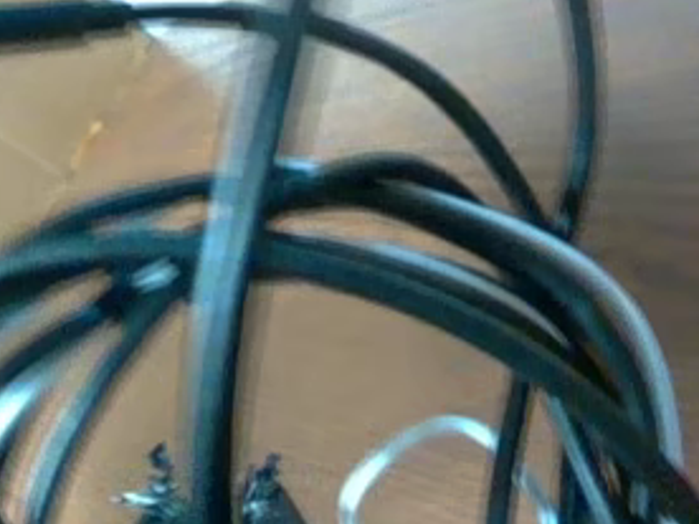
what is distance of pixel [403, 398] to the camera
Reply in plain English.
The range from the camera to pixel [403, 398] is 14.2 inches.
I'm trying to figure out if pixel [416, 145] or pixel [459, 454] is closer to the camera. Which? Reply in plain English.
Between pixel [416, 145] and pixel [459, 454], the one more in the foreground is pixel [459, 454].
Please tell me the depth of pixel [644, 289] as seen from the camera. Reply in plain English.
The range from the camera to pixel [644, 289] is 12.3 inches.
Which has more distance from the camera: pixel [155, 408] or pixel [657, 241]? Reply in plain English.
Of pixel [657, 241] and pixel [155, 408], the more remote from the camera is pixel [155, 408].
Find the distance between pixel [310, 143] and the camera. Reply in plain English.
Looking through the camera, pixel [310, 143] is about 21.6 inches away.
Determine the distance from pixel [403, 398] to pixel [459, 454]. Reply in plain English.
A straight line from pixel [403, 398] to pixel [459, 454] would be 1.7 inches long.
